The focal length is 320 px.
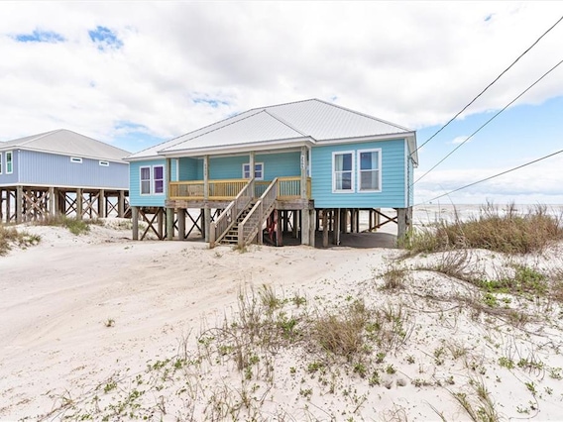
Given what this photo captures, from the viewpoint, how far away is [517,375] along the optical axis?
3.04 metres

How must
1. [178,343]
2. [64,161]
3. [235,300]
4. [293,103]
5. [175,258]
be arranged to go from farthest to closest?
1. [64,161]
2. [293,103]
3. [175,258]
4. [235,300]
5. [178,343]

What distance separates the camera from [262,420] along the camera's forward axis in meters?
2.74

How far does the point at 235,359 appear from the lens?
3.59 meters

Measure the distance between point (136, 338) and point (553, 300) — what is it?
5876mm

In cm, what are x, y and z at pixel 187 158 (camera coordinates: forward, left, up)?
(1765, 518, 288)

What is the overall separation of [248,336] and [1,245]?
11526mm

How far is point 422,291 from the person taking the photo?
508 centimetres

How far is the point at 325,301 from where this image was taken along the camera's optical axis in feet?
17.2

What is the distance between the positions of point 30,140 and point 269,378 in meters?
27.9

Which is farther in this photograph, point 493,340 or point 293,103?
point 293,103

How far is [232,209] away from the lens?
42.6ft

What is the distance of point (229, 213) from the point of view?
1301 cm

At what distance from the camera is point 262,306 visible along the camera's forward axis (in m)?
5.18

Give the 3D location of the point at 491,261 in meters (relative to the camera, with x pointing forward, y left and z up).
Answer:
(6.24, -4.04, -0.96)

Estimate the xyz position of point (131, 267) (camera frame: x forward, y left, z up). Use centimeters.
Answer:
(889, 419, -158)

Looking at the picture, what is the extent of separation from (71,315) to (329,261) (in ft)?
20.7

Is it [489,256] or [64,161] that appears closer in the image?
[489,256]

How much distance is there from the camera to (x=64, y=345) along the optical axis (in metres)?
4.55

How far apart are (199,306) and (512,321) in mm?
4691

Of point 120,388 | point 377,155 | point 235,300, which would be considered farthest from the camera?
point 377,155

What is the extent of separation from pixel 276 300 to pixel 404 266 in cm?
284

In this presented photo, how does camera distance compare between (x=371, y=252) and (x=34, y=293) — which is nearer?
(x=34, y=293)
